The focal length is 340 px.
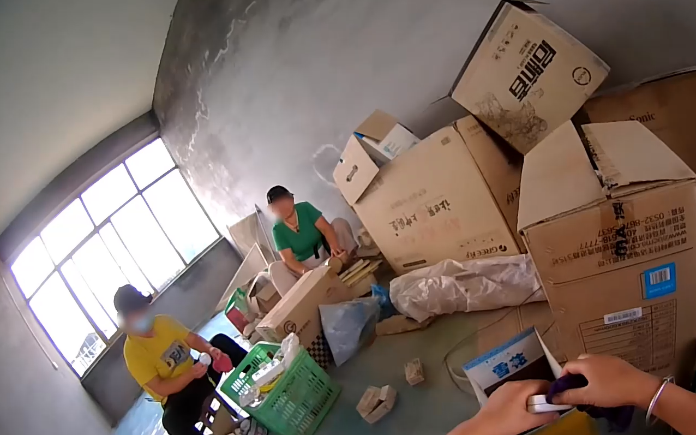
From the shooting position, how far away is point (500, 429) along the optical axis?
0.329 m

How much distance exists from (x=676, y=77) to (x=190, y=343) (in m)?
2.485

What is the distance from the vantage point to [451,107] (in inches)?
65.24

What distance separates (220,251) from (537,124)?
492.2 cm

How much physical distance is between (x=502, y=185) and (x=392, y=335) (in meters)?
0.839

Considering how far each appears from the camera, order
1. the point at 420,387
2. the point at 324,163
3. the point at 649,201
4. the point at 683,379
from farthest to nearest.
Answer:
1. the point at 324,163
2. the point at 420,387
3. the point at 683,379
4. the point at 649,201

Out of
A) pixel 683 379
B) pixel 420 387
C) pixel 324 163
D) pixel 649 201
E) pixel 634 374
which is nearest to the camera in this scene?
pixel 634 374

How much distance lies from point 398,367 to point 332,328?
39.6 cm

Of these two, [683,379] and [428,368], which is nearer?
[683,379]

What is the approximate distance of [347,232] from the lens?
2.438m

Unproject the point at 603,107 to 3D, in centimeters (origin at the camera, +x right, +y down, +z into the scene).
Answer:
(88.9, -43.8, 91.7)

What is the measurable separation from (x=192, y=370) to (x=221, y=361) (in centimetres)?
17.0

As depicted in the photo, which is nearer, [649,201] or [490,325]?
[649,201]

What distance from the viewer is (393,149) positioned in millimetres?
1570

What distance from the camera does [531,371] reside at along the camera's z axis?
0.681 m

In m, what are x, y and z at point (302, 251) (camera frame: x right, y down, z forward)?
(-0.314, 0.230, 2.312)

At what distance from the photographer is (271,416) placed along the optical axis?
111.3 cm

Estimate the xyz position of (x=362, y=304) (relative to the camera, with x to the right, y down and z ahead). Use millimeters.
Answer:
(63, 420, 1607)

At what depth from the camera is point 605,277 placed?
416 mm

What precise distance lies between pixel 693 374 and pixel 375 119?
62.19 inches

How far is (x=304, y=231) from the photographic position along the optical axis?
234.3cm

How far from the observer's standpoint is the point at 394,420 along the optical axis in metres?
1.015

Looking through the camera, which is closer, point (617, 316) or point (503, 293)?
point (617, 316)
